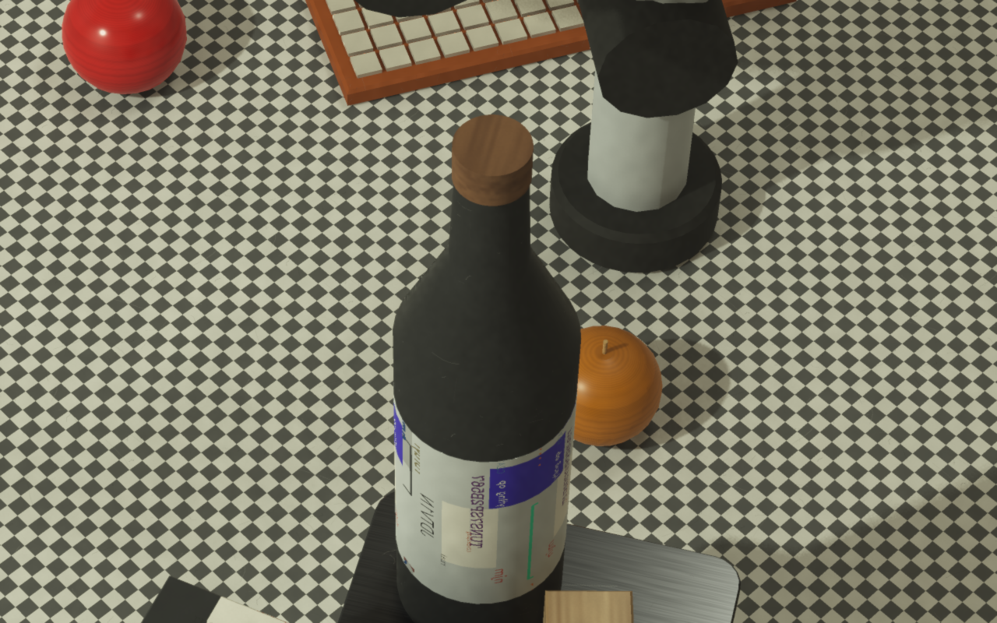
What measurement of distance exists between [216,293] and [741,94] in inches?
14.03

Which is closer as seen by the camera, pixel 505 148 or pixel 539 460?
pixel 505 148

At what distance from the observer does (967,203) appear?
1572 millimetres

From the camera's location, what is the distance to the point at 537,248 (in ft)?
5.063

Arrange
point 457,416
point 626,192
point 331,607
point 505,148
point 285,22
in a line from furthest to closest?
point 285,22 > point 626,192 > point 331,607 > point 457,416 > point 505,148

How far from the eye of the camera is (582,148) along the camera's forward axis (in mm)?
1546

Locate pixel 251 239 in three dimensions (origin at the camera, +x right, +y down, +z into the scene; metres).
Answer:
(-0.147, -0.043, 1.543)

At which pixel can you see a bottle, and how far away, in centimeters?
(484, 401), 101.9 centimeters

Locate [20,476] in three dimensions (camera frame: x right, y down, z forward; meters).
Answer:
(-0.264, 0.091, 1.436)

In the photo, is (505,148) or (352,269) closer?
(505,148)

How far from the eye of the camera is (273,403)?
147.0 centimetres

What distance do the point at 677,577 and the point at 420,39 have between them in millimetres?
537

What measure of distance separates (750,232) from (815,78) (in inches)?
5.32

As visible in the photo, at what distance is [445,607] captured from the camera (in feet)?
3.757

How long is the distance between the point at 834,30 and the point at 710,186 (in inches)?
7.42

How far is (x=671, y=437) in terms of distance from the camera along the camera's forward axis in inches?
57.57

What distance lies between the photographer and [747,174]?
5.192ft

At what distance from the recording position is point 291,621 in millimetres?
1384
